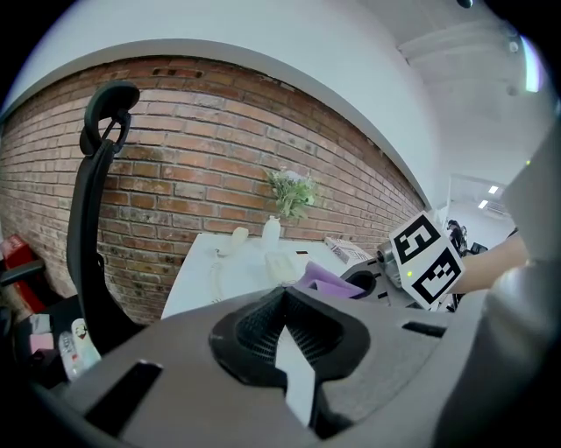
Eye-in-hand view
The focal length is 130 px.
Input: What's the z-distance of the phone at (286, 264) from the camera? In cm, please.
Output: 30.0 centimetres.
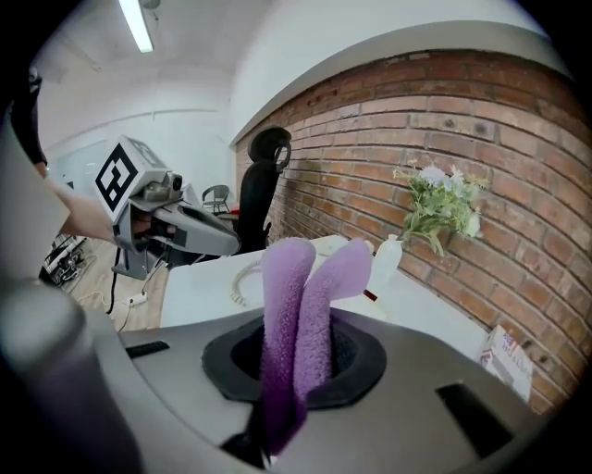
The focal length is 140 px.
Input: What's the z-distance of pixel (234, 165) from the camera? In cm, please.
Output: 245.6 centimetres.
